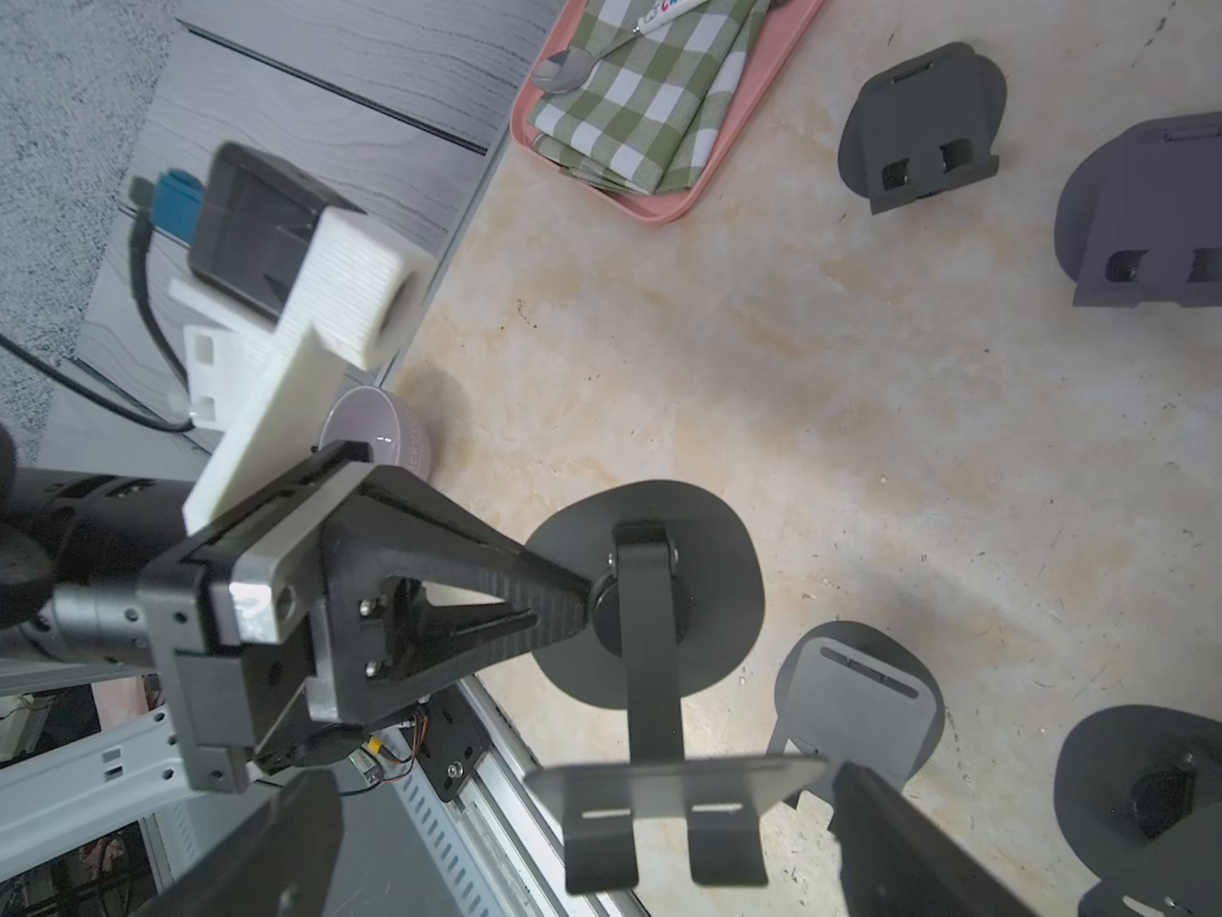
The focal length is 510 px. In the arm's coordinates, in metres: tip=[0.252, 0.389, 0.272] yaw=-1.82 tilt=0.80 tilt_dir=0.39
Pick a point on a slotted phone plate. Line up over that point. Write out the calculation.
Slotted phone plate: pixel (675, 787)
Where the gripper would land: (638, 750)
Offset right in the picture: about 0.004 m
Offset up in the picture: about -0.009 m
Picture right, in the arm's axes = (cos(yaw), sin(yaw)) = (cos(-1.82), sin(-1.82)) = (-0.247, -0.969)
Picture up, in the arm's axes = (-sin(yaw), cos(yaw)) = (0.969, -0.247)
Move = offset right * picture right + offset up * picture up = 0.004 * (-0.247, -0.969) + (-0.009) * (0.969, -0.247) = (-0.010, -0.002) m
Target = tip + move = (0.252, 0.389) + (-0.010, -0.002) = (0.242, 0.387) m
Length of the move = sqrt((-0.010)^2 + (-0.002)^2) = 0.010 m
Lined up to begin with (within 0.02 m)? 0.010 < 0.02, so yes
